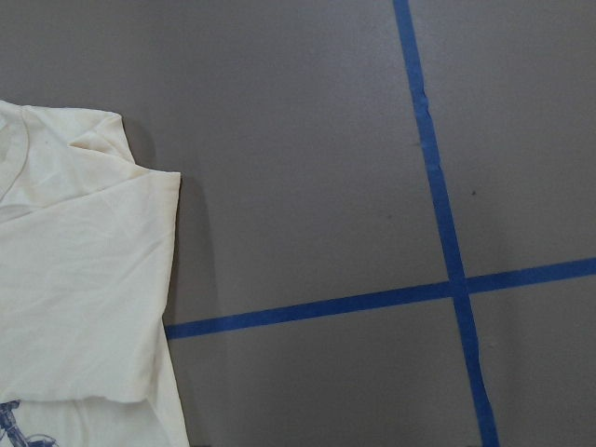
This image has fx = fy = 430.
Query: How far back from the lens is pixel [345, 187]? Report lengths in centimeters.
Result: 29.0 centimetres
Query: How much is the distance from pixel [320, 181] to pixel [507, 265]? Report lengths in centimeters.
Result: 13.0 centimetres
Query: Which is closer to the camera if you compare pixel [505, 107] and pixel [98, 108]?
Result: Pixel [505, 107]
Query: What distance separates pixel [123, 308] from pixel [115, 316]? Report lengths in centimeters.
Result: 0.8 centimetres
